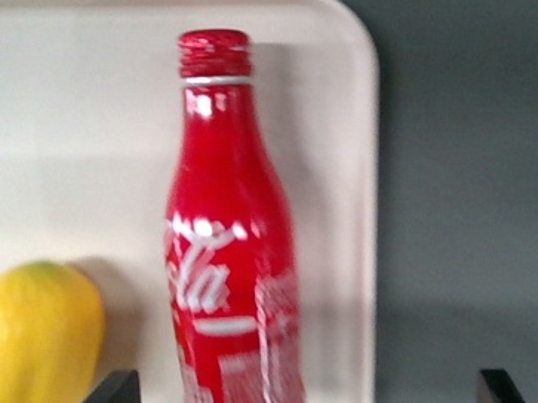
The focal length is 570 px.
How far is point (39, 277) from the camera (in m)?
0.241
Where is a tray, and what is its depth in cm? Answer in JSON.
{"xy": [21, 113], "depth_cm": 26.3}
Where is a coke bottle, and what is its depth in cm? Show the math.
Location: (228, 239)
Edges: (167, 270), (294, 258)
Apparent size = √((294 - 167)² + (270 - 258)²) = 128 px
Physical size ≈ 4.8 cm
Distance = focal length · physical size / apparent size = 570 · 4.8 / 128 = 21.4 cm
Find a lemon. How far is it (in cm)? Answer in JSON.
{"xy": [33, 328], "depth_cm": 23.2}
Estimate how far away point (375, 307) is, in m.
0.267
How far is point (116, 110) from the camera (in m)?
0.261
